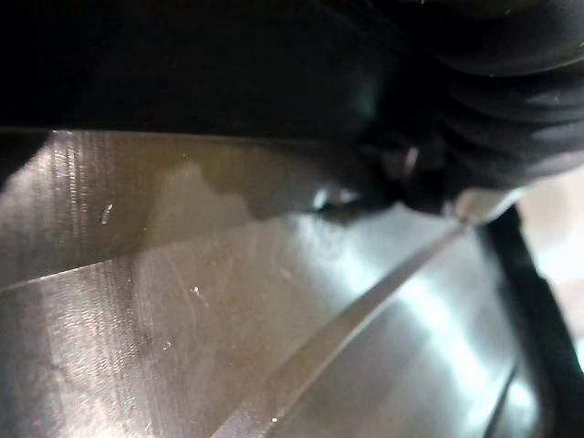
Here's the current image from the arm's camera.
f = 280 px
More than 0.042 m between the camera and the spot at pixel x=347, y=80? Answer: Yes.
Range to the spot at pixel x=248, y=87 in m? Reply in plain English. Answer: I'd say 0.057 m.
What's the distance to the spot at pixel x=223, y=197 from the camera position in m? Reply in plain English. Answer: Its depth is about 0.060 m.
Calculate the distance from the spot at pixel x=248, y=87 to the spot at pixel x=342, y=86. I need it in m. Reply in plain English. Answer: Roughly 0.023 m in a straight line.
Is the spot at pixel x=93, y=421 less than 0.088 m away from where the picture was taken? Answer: Yes.
